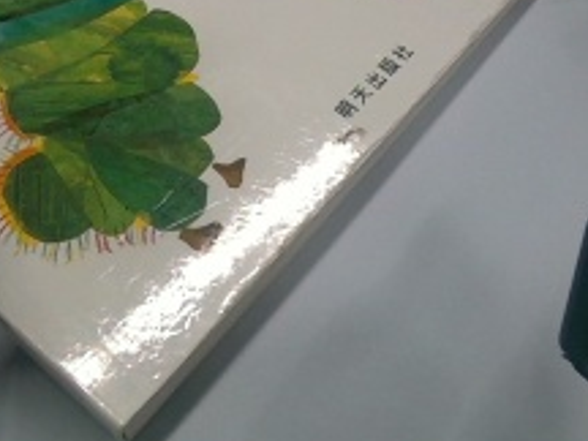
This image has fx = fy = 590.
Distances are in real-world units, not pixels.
Measure the point at 521,224 to the point at 91,189, straight line.
=> 9.0 centimeters
How far back from the lens is the point at 6,167?
=> 9.3 centimeters
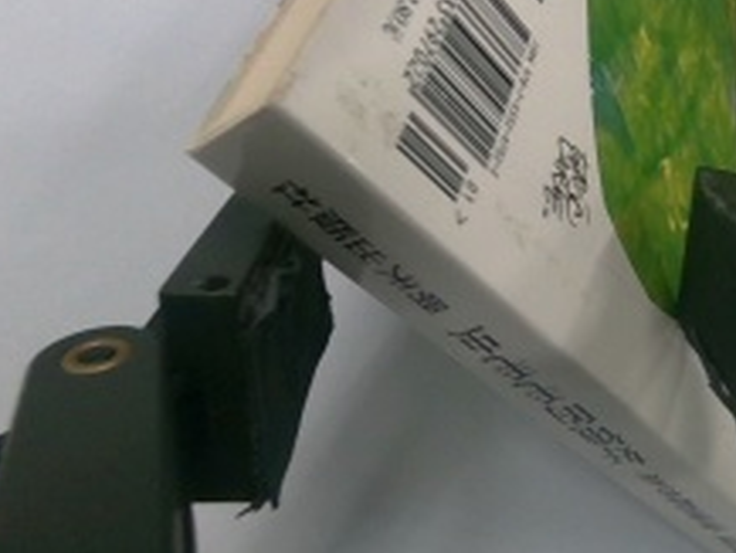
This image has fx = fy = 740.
Measure the point at 167,201 to the point at 666,59, straight line.
=> 10.4 centimeters
How far back from the lens is the point at 167,201?
=> 16.1 centimeters
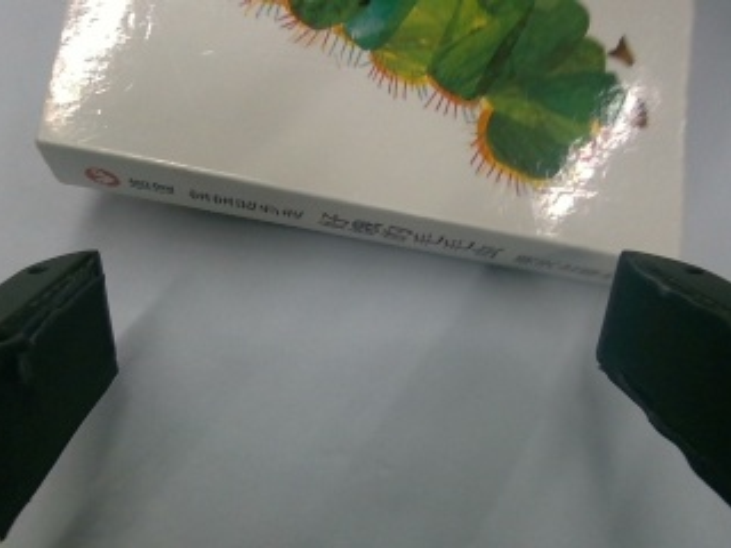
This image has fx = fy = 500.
Measure the point at 709,135 to the point at 190,375, straight line.
=> 14.9 centimeters
How far back from the lens is the point at 579,405?
=> 11.5 centimeters
